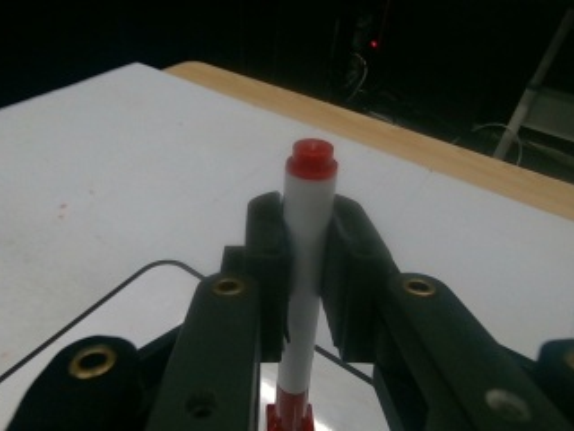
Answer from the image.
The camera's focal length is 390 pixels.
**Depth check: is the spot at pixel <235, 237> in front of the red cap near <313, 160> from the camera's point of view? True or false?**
false

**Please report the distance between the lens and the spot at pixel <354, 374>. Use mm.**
approx. 196 millimeters

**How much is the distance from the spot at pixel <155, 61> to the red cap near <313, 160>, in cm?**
approx. 138.5 centimeters

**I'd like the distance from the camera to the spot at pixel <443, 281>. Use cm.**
approx. 25.4 centimeters

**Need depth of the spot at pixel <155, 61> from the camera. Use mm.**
approx. 1291 millimeters

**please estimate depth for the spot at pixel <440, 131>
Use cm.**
approx. 165.6 centimeters

